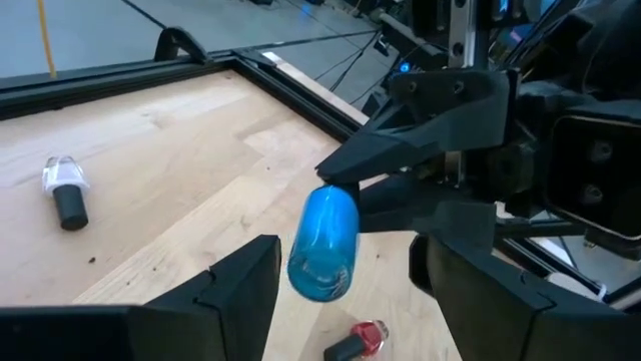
Query: Sideways adjustment for the dark cap seen at (67, 194)?
Options: right: 18.9 cm | left: 18.9 cm
Result: left: 18.9 cm
Query: Determine if the end effector, advanced 5 cm along its pointing direction, would still be short of the dark cap seen at (67, 194).
Options: Yes | No
Result: Yes
